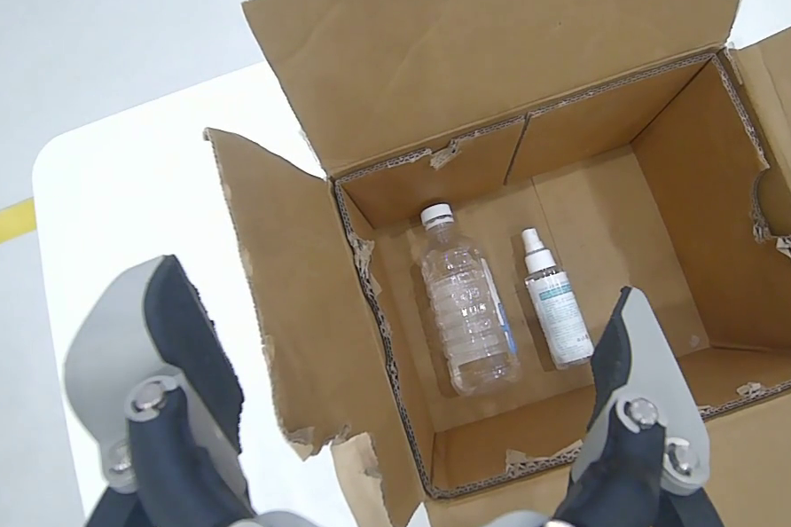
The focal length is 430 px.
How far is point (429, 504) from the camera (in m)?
0.272
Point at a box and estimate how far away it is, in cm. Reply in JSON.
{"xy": [528, 1], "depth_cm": 24.6}
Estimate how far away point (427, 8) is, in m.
0.237
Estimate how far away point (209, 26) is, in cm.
120.8
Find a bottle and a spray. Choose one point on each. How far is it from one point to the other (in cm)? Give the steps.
Bottle: pixel (469, 315), depth: about 39.1 cm
Spray: pixel (552, 294), depth: about 39.4 cm
Offset across the image: about 8.0 cm
Depth offset = 39.4 - 39.1 = 0.3 cm
Total distance = sqrt(offset across the image^2 + depth offset^2) = sqrt(8.0^2 + 0.3^2) = 8.0 cm
